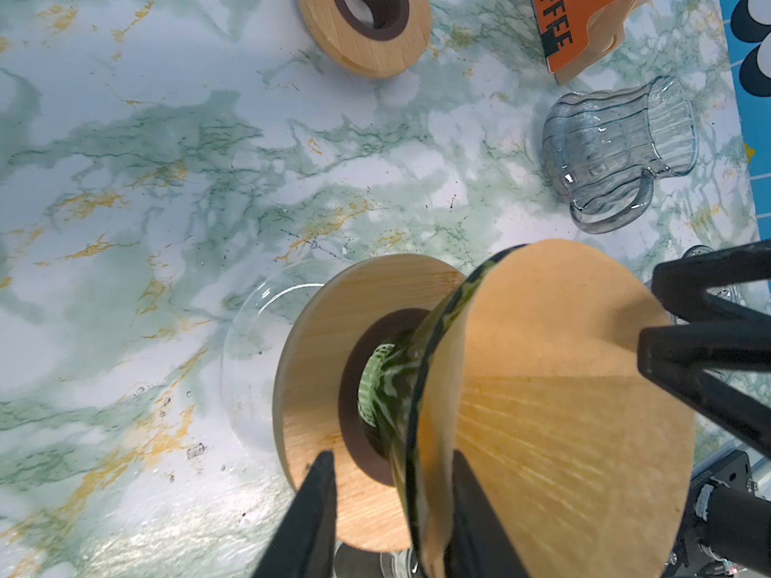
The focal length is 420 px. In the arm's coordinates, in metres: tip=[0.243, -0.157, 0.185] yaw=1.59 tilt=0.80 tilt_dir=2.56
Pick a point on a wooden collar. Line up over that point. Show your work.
Wooden collar: pixel (327, 350)
Going straight down, the gripper lands at: (383, 473)
Offset right in the picture ~ 0.008 m (measured in the arm's xy plane; from this camera angle, the point appears left of the landing spot)
Offset up in the picture ~ 0.020 m
Picture right, in the arm's axes = (cos(yaw), sin(yaw)) = (cos(1.59), sin(1.59)) = (-0.019, 1.000)
Picture up, in the arm's axes = (-sin(yaw), cos(yaw)) = (-1.000, -0.019)
Move = offset right * picture right + offset up * picture up = 0.008 * (-0.019, 1.000) + 0.020 * (-1.000, -0.019) = (-0.020, 0.008) m
Target = tip + move = (0.243, -0.157) + (-0.020, 0.008) = (0.223, -0.149) m
Length of the move = sqrt((-0.020)**2 + 0.008**2) = 0.022 m
Lined up before moving (within 0.02 m)? 0.022 >= 0.02, so no
